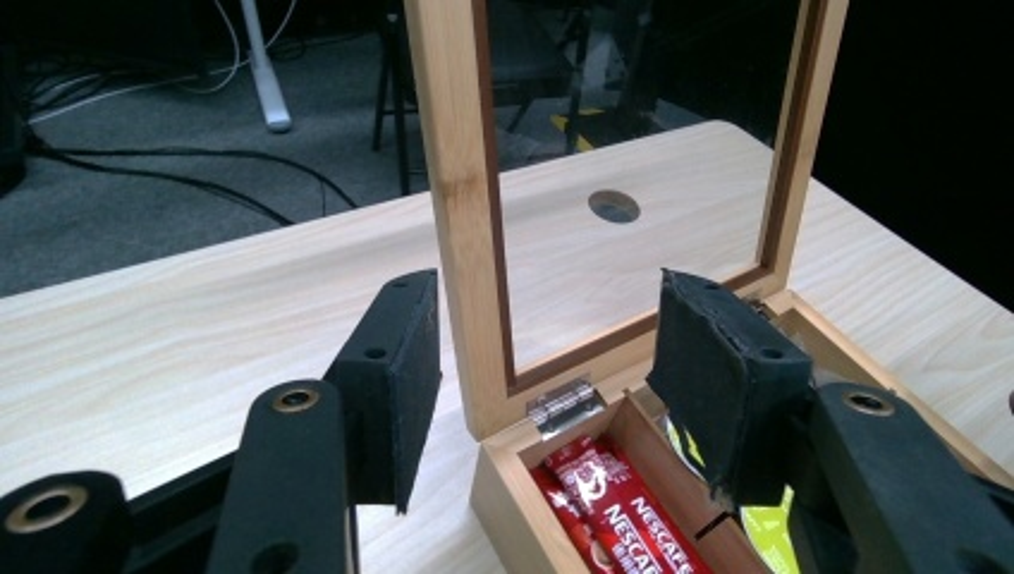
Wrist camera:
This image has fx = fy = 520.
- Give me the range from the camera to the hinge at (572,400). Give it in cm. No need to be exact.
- 26 cm
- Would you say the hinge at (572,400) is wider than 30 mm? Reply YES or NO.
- NO
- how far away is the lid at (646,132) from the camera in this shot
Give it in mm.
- 234 mm
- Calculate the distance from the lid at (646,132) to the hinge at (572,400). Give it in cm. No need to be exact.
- 13 cm
